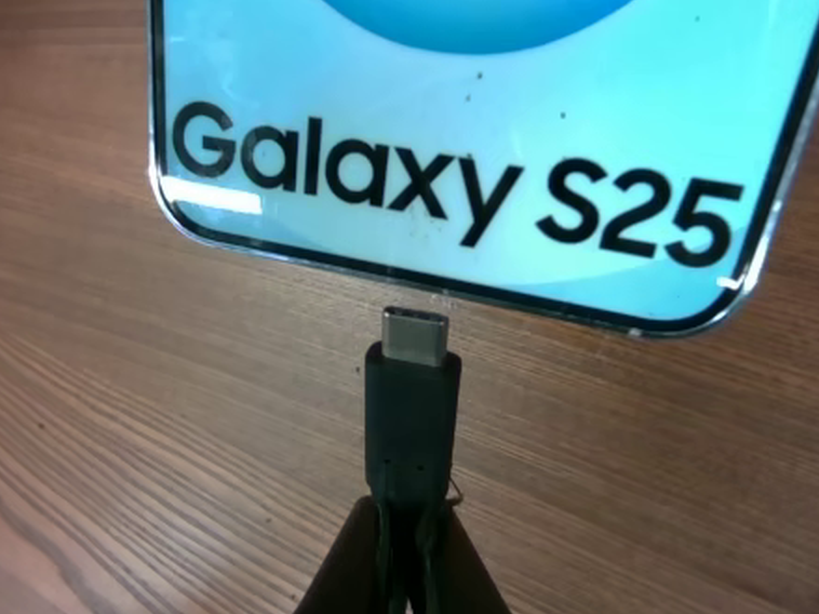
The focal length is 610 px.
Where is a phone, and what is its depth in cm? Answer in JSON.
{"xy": [496, 136], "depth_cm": 6.3}
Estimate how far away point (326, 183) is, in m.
0.069
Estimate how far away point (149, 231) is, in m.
0.413
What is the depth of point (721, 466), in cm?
26.1
